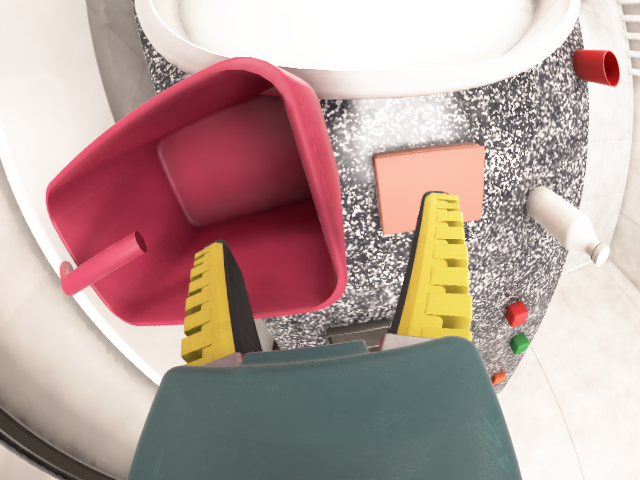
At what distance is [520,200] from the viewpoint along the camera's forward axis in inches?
15.71

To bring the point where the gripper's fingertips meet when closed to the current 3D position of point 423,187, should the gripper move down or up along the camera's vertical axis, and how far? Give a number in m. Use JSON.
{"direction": "up", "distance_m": 0.078}

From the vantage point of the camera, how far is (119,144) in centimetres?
14.8

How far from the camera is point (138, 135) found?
16.0 centimetres

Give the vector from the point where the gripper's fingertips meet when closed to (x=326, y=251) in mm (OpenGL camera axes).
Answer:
(3, -11, -75)

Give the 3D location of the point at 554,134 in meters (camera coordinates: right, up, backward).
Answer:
(0.445, 0.200, -0.320)

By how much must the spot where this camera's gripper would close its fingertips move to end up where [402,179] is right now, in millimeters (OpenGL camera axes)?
(119, 88, -222)

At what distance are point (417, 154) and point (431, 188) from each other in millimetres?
59

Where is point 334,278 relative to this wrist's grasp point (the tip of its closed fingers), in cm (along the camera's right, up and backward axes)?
(0.7, -2.7, -3.0)

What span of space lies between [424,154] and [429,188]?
55mm

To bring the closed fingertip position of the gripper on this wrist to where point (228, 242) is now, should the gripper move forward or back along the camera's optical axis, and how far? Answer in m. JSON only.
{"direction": "forward", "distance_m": 0.149}

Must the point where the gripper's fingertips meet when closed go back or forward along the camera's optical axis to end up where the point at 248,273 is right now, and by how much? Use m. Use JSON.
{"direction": "forward", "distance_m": 0.083}

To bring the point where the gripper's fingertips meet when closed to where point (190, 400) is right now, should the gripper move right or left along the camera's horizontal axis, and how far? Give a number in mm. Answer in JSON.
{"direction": "left", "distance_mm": 31}

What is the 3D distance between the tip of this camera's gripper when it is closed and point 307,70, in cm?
18.1

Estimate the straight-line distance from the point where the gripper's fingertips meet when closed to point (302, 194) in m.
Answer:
0.202

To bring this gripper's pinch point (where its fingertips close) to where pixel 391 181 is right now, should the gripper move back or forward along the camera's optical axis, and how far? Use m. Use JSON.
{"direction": "forward", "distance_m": 0.225}

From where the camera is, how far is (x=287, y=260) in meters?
0.225

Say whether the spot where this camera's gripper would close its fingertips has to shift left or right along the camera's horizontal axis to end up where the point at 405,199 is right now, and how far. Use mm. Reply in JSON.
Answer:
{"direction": "right", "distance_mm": 128}

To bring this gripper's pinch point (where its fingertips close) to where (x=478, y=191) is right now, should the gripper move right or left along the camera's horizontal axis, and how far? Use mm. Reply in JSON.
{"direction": "right", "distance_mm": 255}

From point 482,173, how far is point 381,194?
17.2cm
